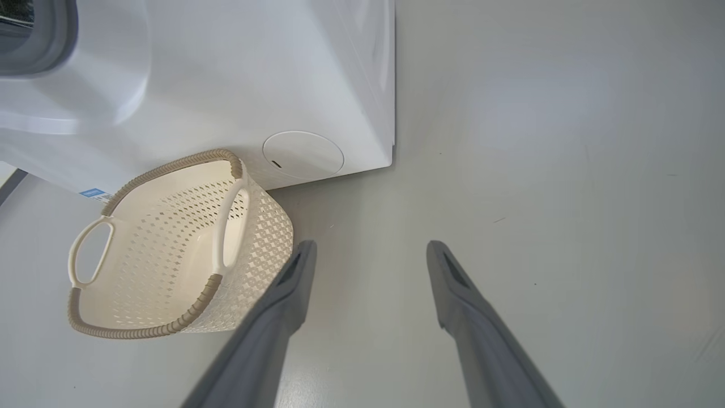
Camera-to-washing machine near column 226, row 85 range? No need to be exact.
approximately 0.26 metres

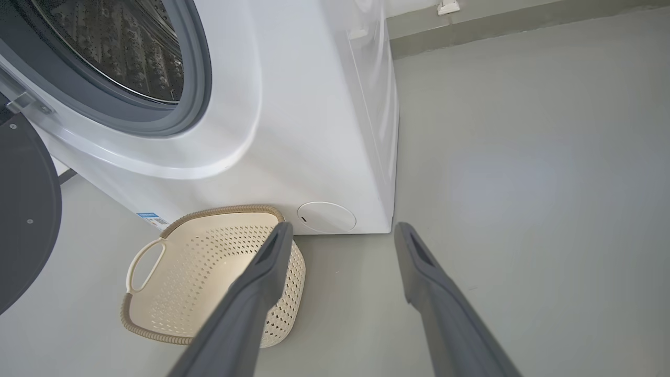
Camera-to-surface at column 400, row 212 range? No need to be exact.
approximately 0.50 metres

